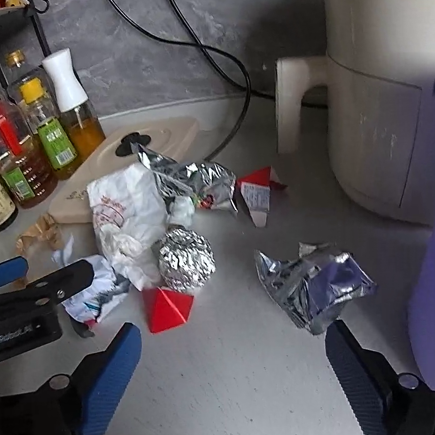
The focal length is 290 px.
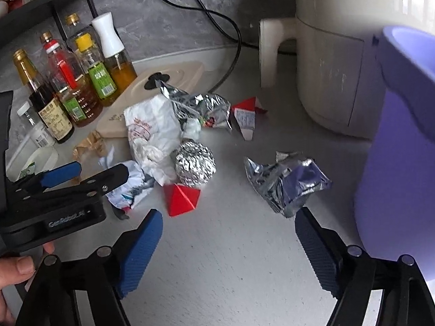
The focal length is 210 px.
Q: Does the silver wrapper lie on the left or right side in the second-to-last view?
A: right
